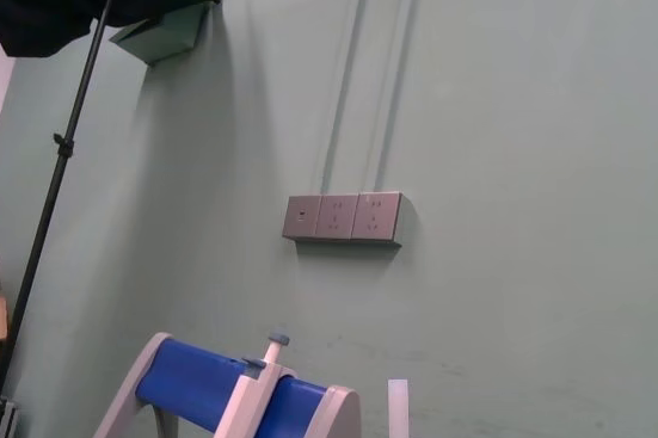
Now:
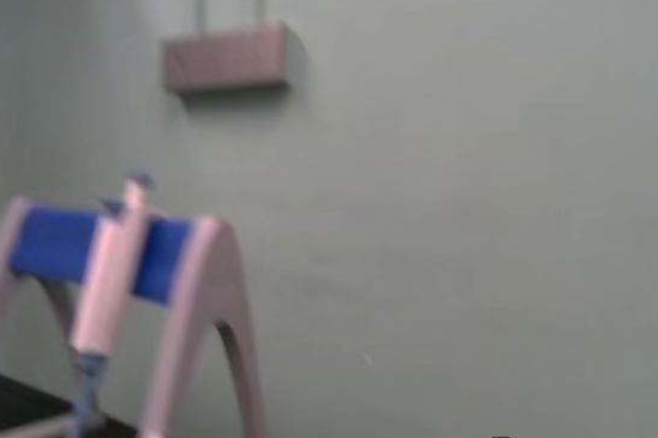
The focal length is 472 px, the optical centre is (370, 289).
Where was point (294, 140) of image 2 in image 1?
[396, 294]
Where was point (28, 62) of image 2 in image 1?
[173, 202]
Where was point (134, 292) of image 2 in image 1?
out of view
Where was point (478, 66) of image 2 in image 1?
[586, 249]
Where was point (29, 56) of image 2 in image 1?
[175, 197]
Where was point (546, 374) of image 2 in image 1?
out of view
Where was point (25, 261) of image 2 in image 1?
[150, 393]
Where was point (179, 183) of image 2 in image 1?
[281, 319]
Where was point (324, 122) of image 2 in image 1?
[428, 282]
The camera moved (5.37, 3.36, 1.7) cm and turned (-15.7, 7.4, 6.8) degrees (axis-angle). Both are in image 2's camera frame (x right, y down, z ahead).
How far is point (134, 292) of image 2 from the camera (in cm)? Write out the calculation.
Match in image 1: out of view, so can't triangulate
Estimated depth ~ 38.1 cm
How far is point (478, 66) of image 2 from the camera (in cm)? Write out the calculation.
Match in image 1: (586, 249)
Lens distortion: small
Without the rotation = (586, 249) rotated by (15.7, -7.4, -6.8) degrees = (514, 95)
Disparity in x = 514 - 478 = 36 px
Pixels from centre = 514 - 370 = 144 px
Depth = (focal length * move right - pixels from centre * move ahead) / disparity = (472 * 5.37 - 144 * 1.7) / 36 = (2534.64 - 244.8) / 36 = 2289.84 / 36 = 63.6 cm
